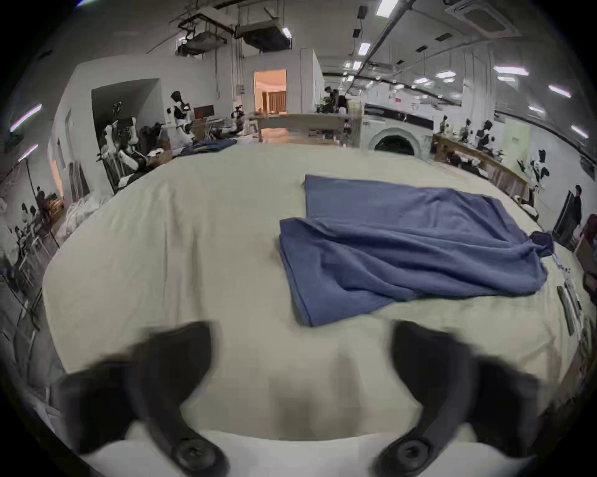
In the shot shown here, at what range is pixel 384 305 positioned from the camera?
15.7cm

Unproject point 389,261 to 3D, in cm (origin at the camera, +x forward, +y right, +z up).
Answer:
(19.1, 10.7, -2.7)

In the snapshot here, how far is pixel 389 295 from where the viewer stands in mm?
162

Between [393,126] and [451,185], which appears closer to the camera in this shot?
[451,185]

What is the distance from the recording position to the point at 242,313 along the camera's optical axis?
154 millimetres

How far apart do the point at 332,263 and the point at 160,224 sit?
12.02 inches

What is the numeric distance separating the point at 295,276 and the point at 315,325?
0.057 m

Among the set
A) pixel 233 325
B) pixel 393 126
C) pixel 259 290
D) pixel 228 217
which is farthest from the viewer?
pixel 393 126

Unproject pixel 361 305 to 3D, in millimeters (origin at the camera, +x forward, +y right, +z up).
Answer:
(157, 60, -64)

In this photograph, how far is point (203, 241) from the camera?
23.0 centimetres

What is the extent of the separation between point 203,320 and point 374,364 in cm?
16.0

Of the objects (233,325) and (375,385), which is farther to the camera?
(233,325)

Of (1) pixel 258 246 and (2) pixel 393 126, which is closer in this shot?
(1) pixel 258 246

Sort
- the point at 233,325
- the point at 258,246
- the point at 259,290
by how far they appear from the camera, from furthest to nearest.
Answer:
the point at 258,246, the point at 259,290, the point at 233,325

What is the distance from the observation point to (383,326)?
0.459 feet

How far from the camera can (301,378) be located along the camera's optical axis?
0.112m

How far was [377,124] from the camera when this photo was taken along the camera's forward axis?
101.2cm

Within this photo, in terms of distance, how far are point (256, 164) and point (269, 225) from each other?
0.339 metres

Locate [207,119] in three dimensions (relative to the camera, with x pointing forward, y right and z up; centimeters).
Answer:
(378.6, -256.5, 336.7)

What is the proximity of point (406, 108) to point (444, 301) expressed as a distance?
1403 millimetres

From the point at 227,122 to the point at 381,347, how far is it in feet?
13.907

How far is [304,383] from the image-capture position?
109 millimetres

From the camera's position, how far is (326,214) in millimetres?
274
